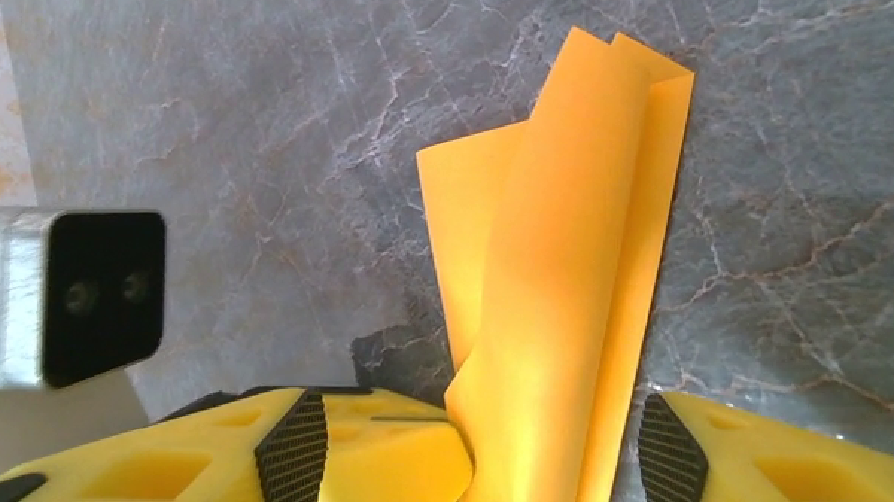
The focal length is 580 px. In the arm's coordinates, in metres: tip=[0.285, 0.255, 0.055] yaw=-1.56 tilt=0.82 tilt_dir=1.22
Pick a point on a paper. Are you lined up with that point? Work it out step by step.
Paper: at (572, 291)
Spot straight below the gripper: (590, 355)
Gap right in the picture: about -0.003 m
Gap up in the picture: about 0.013 m
Picture right, in the arm's axes = (cos(yaw), sin(yaw)) = (cos(-1.56), sin(-1.56)) = (0.011, -1.000)
Picture up, in the arm's axes = (-sin(yaw), cos(yaw)) = (1.000, 0.011)
Move = gap right * picture right + gap up * picture up = -0.003 * (0.011, -1.000) + 0.013 * (1.000, 0.011) = (0.013, 0.003) m
Goal = tip + move = (0.285, 0.255) + (0.013, 0.003) = (0.298, 0.258) m
Distance to move = sqrt(0.013^2 + 0.003^2) = 0.013 m
Lined up (within 0.02 m)? 0.013 < 0.02, so yes
